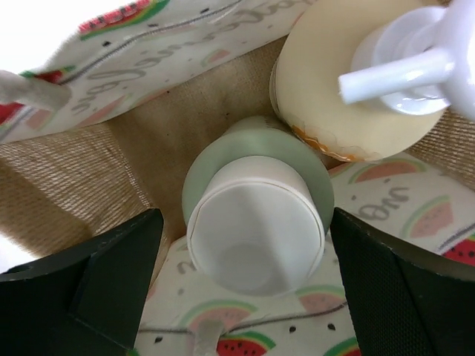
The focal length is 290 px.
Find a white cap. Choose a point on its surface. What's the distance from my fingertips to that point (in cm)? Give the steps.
Where the fingertips would meet: at (243, 215), depth ≈ 14.9 cm
White cap: at (256, 233), depth ≈ 9.5 cm
Ahead = object depth − fingertip depth = 9.5 − 14.9 = -5.4 cm
Right of the fingertips ≈ 0.4 cm
Down from the fingertips ≈ -0.1 cm
Straight-line distance = √(ahead² + right² + down²) = √((-5.4)² + 0.4² + (-0.1)²) = 5.4 cm
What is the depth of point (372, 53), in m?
0.08
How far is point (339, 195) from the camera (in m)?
0.20
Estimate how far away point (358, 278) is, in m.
0.11
